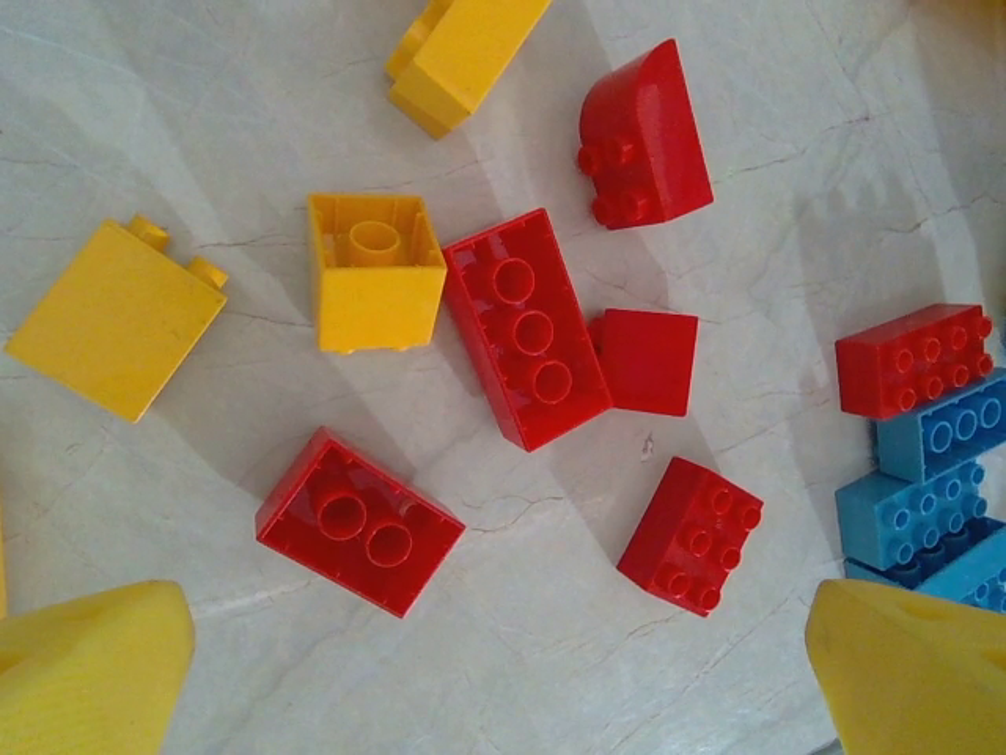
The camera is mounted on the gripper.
the red two-stud lego seen at [337, 515] depth	167 millimetres
the small red lego seen at [640, 153] depth	175 millimetres
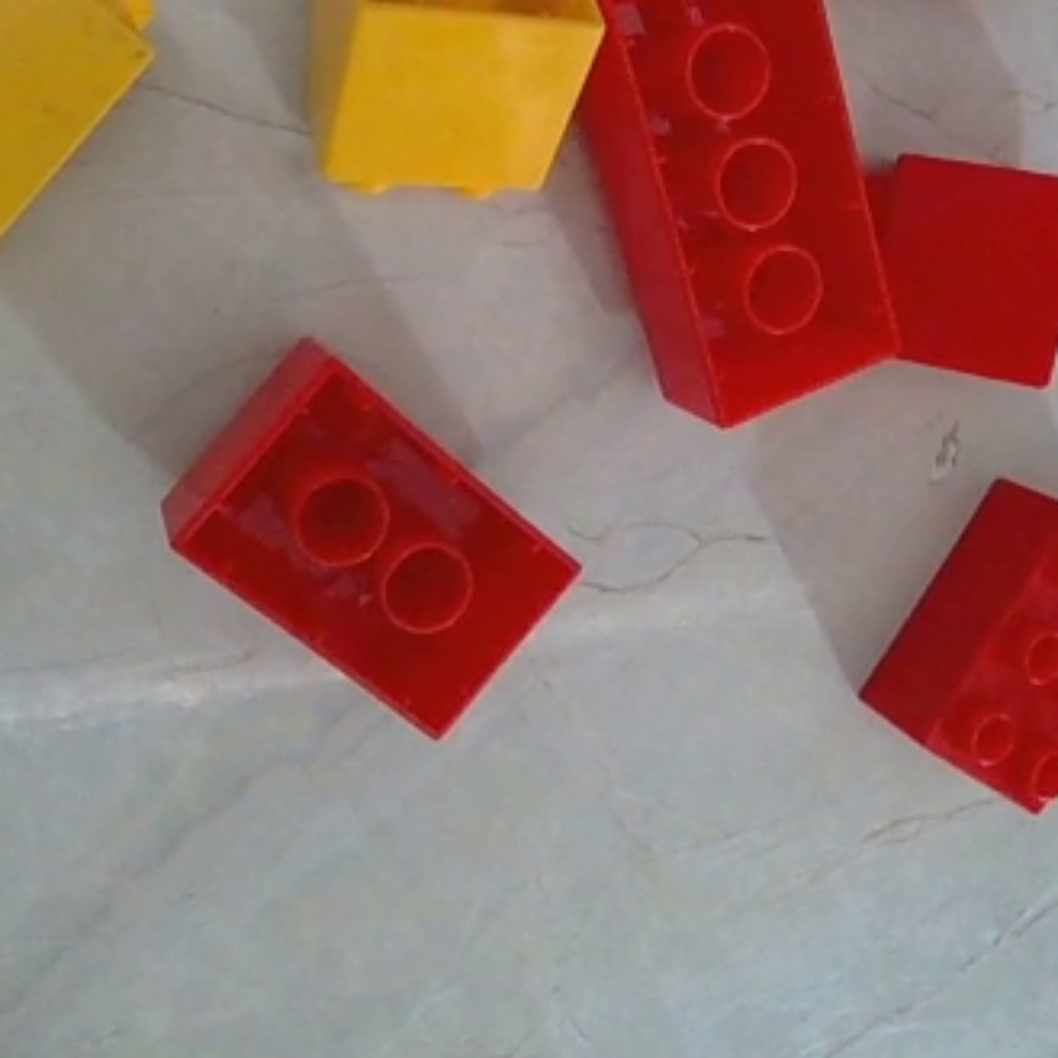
the red two-stud lego seen at [316, 506] depth	167 millimetres
the small red block seen at [982, 242] depth	190 millimetres
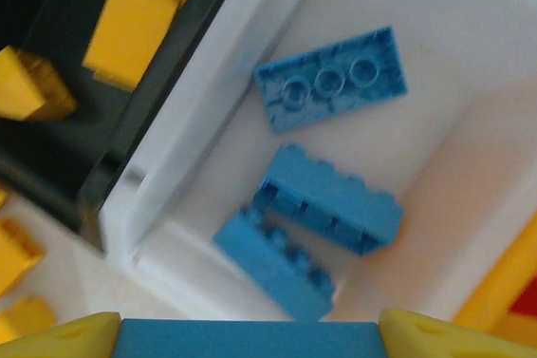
the blue lego seen at [316, 84] depth	171 millimetres
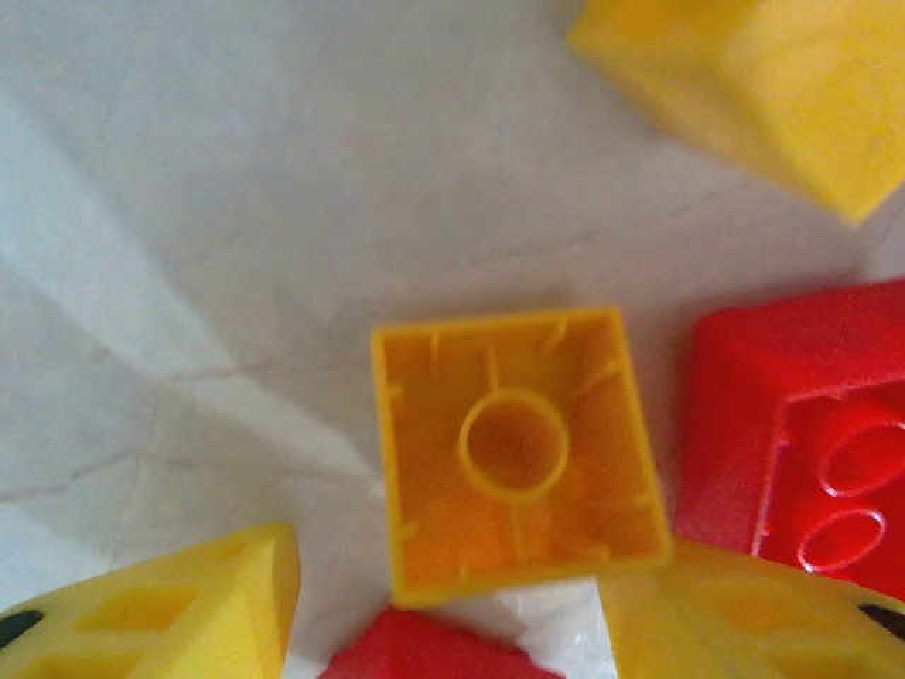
the yellow lego seen at [519, 474] depth	72 millimetres
